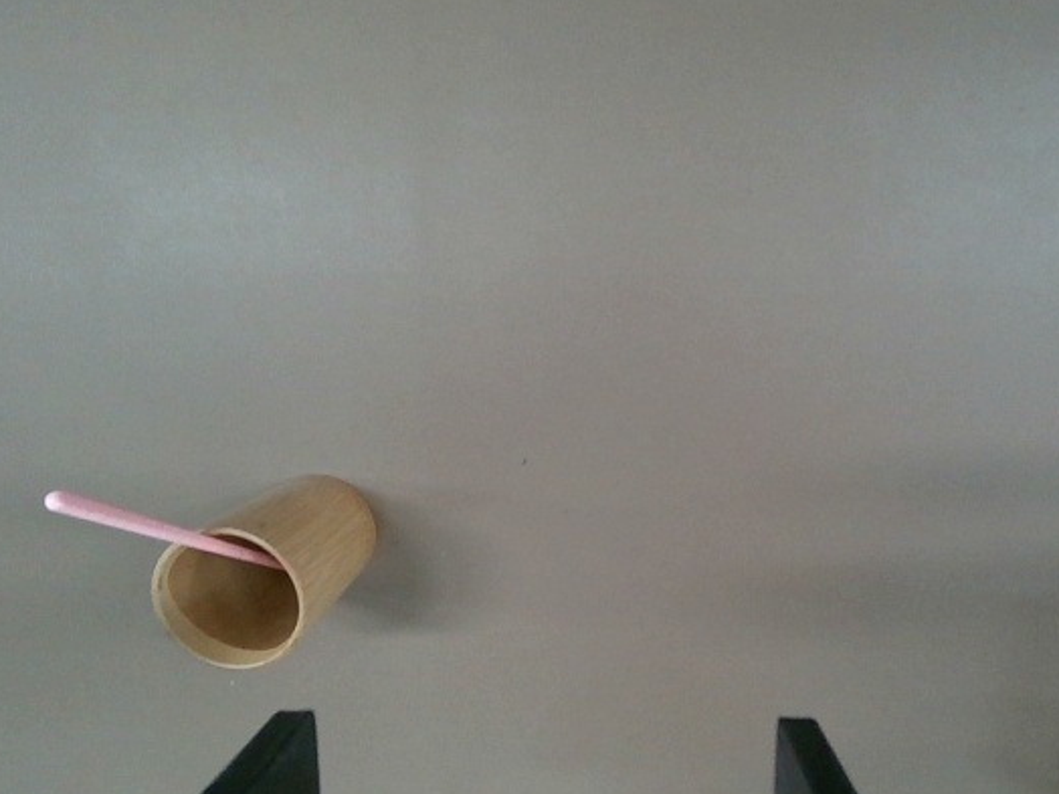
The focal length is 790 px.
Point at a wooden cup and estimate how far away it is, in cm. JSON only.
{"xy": [239, 613], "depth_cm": 45.6}
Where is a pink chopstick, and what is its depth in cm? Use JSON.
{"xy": [59, 502], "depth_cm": 31.8}
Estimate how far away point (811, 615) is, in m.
0.540
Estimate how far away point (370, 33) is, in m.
0.473
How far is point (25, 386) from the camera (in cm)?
52.2
